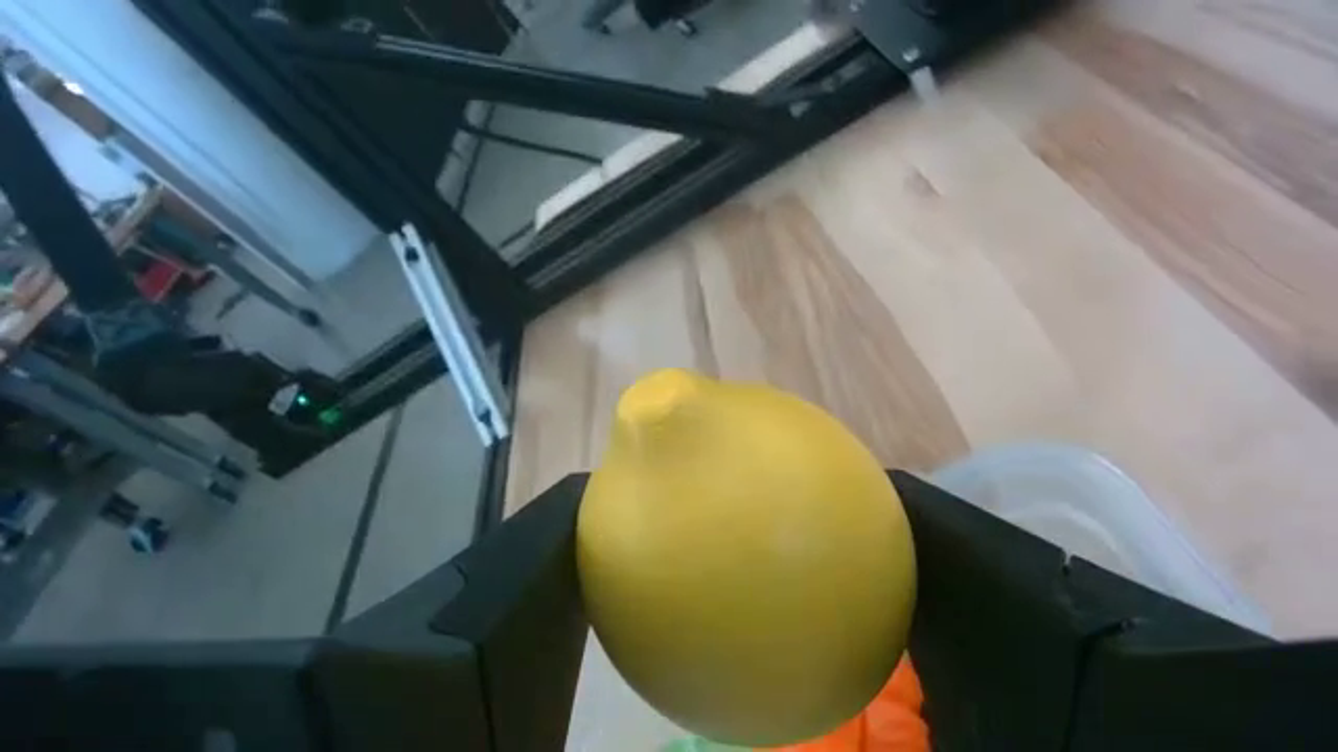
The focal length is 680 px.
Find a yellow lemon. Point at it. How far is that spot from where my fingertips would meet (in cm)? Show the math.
Where the fingertips would meet: pixel (737, 496), depth ~ 10.9 cm
Yellow lemon: pixel (745, 552), depth ~ 7.5 cm
Ahead = object depth - fingertip depth = 7.5 - 10.9 = -3.4 cm
Right of the fingertips ~ -0.2 cm
Down from the fingertips ~ 0.0 cm
Distance = sqrt(ahead**2 + right**2 + down**2) = sqrt((-3.4)**2 + (-0.2)**2 + 0.0**2) = 3.4 cm
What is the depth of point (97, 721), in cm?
3.6
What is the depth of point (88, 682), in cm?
3.5
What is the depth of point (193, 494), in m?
3.21
